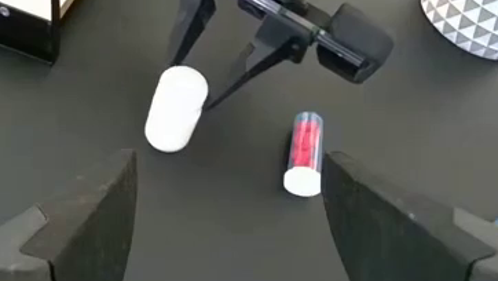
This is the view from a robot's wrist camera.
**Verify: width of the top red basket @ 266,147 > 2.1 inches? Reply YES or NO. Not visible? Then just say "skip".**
skip

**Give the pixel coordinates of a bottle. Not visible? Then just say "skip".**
178,108

